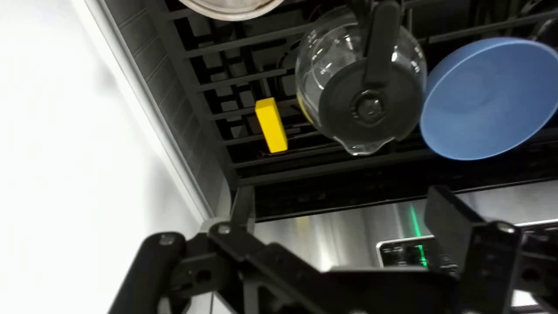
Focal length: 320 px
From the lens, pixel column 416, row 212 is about 503 millimetres away.
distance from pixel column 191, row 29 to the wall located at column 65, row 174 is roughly 240 millimetres
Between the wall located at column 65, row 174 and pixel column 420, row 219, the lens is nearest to the wall located at column 65, row 174.
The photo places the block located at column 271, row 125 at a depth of 468 millimetres.
